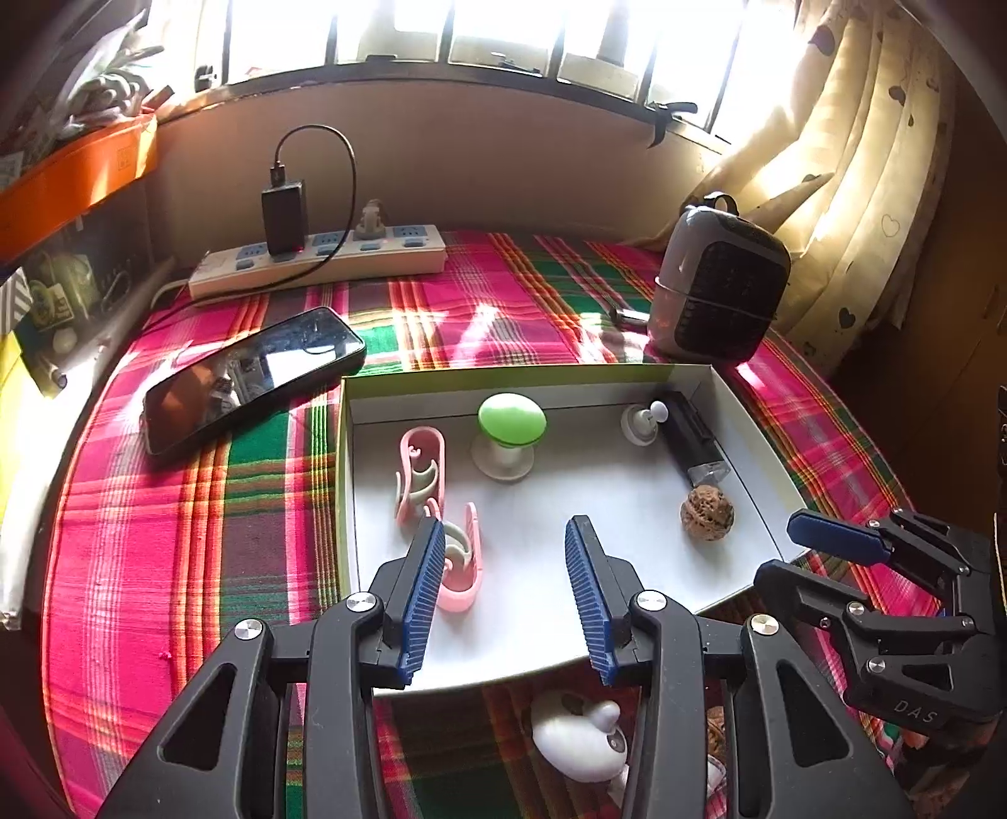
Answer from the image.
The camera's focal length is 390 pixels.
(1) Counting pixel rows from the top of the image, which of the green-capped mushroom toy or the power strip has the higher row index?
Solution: the green-capped mushroom toy
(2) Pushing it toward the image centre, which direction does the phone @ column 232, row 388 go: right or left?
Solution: right
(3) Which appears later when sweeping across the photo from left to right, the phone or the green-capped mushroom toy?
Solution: the green-capped mushroom toy
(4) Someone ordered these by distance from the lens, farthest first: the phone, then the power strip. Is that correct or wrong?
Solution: wrong
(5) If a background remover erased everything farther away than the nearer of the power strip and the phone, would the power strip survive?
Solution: no
